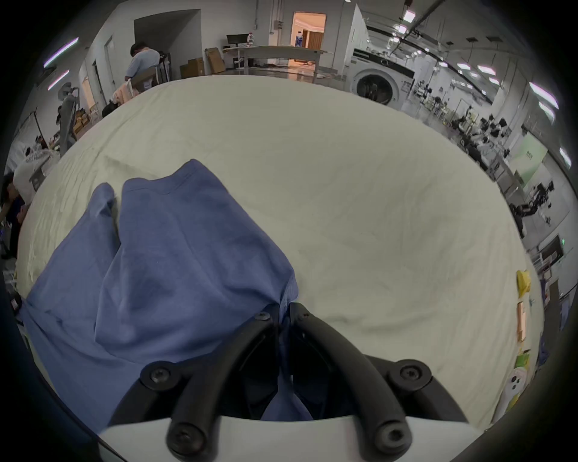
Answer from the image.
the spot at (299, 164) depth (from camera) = 7.3in
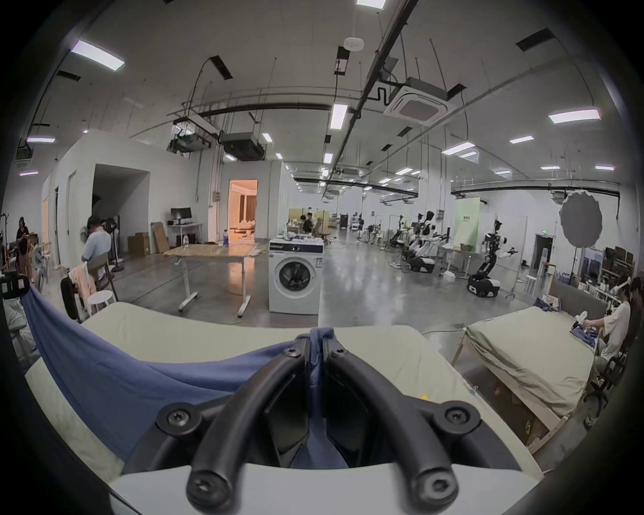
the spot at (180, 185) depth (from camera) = 189.8in
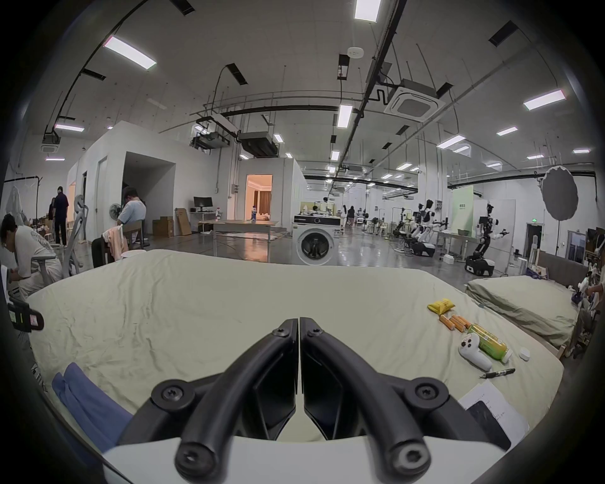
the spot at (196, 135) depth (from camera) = 197.1in
